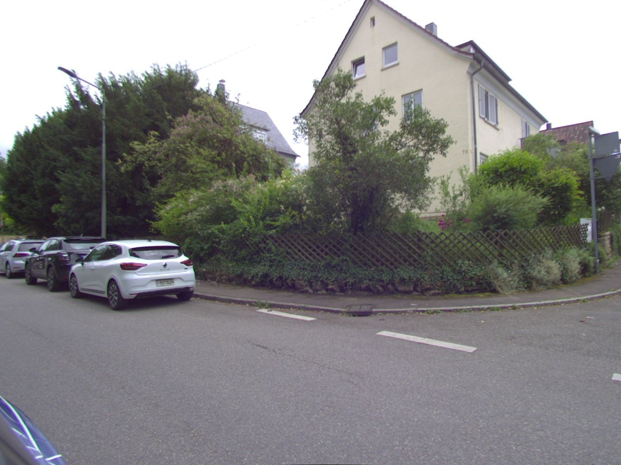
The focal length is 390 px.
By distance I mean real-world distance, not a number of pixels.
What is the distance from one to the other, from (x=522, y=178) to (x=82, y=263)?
41.8 feet

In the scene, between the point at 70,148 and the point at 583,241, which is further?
the point at 70,148

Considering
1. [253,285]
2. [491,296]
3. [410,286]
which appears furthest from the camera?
[253,285]

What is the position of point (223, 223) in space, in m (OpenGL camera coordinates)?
(-2.65, 0.25, -12.00)

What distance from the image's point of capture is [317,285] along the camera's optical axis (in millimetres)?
9217

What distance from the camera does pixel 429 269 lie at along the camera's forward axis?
8.81 m

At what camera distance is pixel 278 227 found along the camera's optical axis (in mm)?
10989

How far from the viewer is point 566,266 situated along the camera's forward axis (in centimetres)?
929

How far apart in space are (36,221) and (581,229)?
986 inches

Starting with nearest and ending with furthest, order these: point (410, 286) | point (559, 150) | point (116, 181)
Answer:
point (410, 286)
point (559, 150)
point (116, 181)

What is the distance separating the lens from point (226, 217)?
12043 mm

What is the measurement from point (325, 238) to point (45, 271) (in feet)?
27.9

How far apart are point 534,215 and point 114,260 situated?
34.2 ft

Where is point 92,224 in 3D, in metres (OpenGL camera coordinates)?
(-10.38, 0.36, -18.99)

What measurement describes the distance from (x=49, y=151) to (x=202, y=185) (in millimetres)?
11207

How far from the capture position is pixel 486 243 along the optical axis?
8.81 m

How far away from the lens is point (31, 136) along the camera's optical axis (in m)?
20.3

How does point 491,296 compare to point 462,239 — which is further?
point 462,239

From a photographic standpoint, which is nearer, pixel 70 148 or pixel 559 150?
pixel 559 150

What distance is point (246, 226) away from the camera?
1106cm

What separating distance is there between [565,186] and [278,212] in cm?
865

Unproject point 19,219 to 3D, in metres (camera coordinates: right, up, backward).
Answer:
(-16.70, 0.73, -23.14)

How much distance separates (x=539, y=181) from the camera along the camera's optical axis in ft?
38.5
